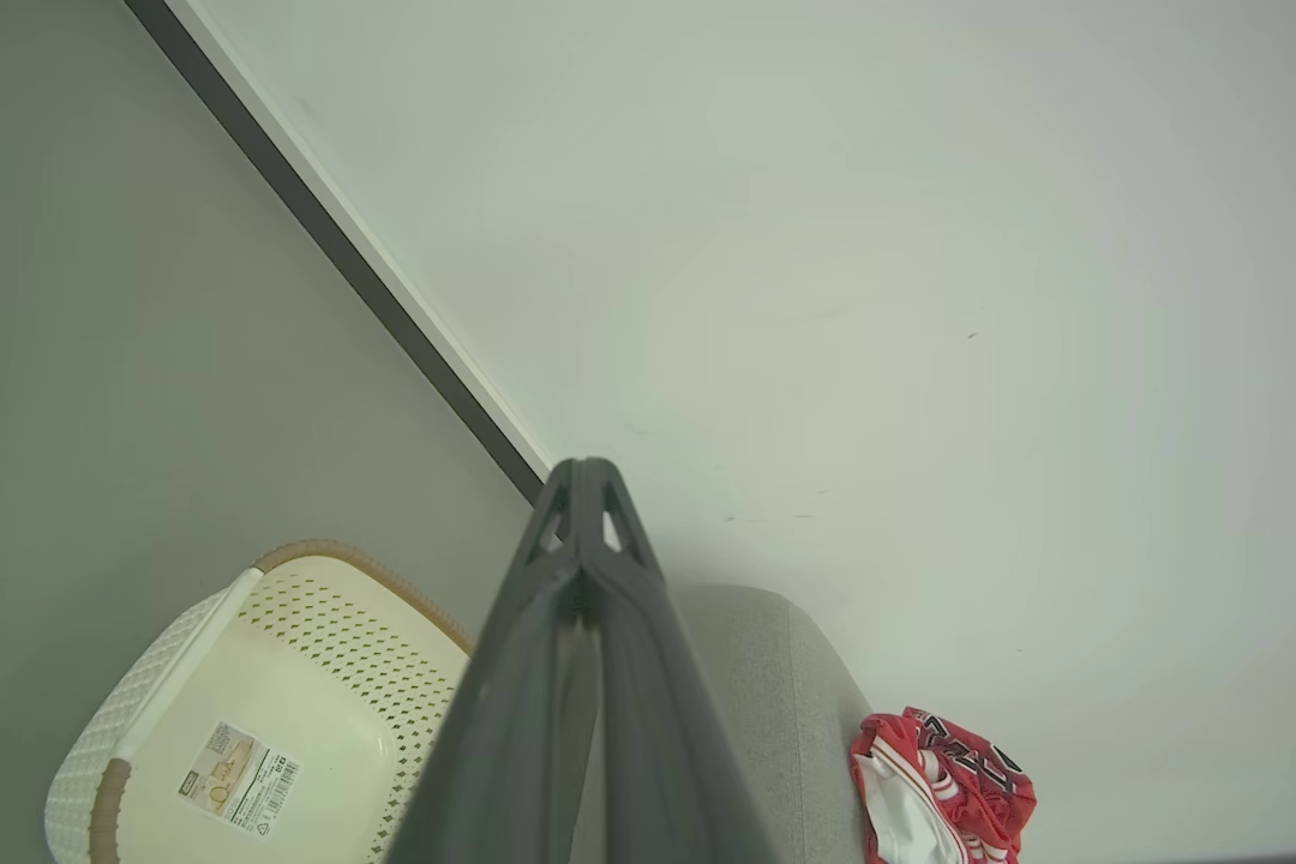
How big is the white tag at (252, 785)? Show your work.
Real size ≈ 7.8 cm
Edges: (197, 757), (283, 802)
Apparent size = sqrt((283 - 197)^2 + (802 - 757)^2) = 97 px
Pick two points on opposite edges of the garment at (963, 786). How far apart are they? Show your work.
Real size ≈ 16.3 cm
Edges: (858, 786), (1031, 786)
Apparent size = 1031 - 858 = 173 px
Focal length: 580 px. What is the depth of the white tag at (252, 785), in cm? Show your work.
Distance from the camera = focal length * real size / apparent size = 580 * 7.8 / 97 = 46.6 cm
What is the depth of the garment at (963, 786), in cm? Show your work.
Distance from the camera = focal length * real size / apparent size = 580 * 16.3 / 173 = 54.6 cm
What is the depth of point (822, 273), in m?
0.581
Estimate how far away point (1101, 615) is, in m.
0.785
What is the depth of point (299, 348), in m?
0.612
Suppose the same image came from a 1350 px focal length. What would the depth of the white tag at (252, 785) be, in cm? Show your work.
Distance from the camera = focal length * real size / apparent size = 1350 * 7.8 / 97 = 108.6 cm
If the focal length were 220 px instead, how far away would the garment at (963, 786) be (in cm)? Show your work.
Distance from the camera = focal length * real size / apparent size = 220 * 16.3 / 173 = 20.7 cm
